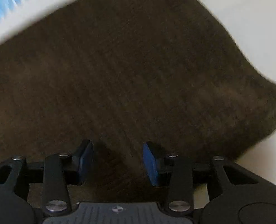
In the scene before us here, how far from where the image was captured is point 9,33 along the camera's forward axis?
24.5cm

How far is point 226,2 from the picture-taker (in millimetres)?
235

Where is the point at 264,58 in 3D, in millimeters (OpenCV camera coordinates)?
(153, -60, 210)

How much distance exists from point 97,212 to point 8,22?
0.315 metres

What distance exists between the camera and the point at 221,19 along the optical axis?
0.228 metres

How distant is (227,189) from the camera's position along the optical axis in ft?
0.223

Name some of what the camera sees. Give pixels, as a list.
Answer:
- pants [107, 49]

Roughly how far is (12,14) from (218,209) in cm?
34.6

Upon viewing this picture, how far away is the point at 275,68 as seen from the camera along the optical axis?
206 mm

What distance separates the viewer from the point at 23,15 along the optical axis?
0.830 feet

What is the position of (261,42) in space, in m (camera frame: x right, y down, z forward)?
(0.155, -0.082, 0.215)

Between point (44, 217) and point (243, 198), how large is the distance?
0.065 metres

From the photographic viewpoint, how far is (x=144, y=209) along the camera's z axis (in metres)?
0.060

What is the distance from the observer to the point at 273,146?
0.183m

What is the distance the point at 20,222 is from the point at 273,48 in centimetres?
28.4
